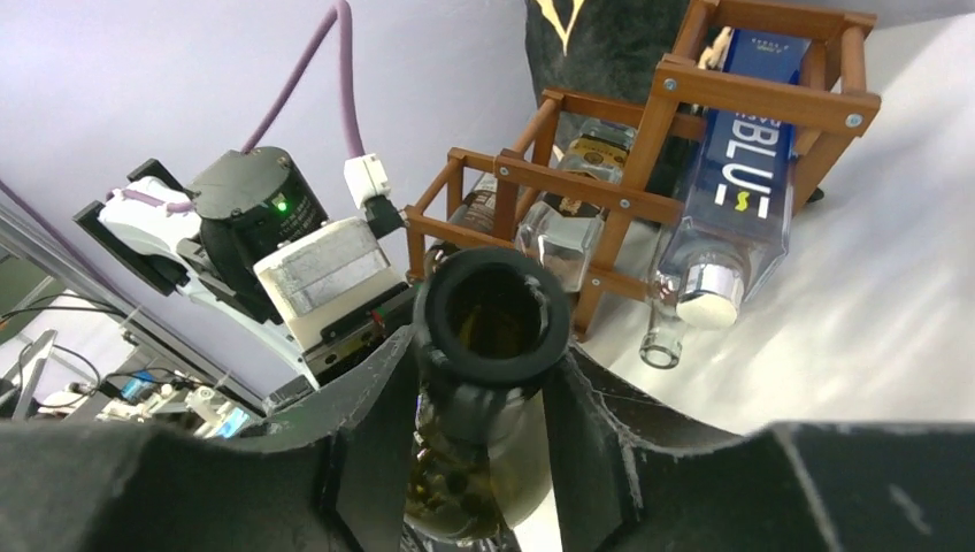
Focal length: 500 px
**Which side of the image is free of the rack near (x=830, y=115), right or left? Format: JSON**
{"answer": "left"}

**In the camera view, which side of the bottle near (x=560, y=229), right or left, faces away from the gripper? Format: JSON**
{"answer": "right"}

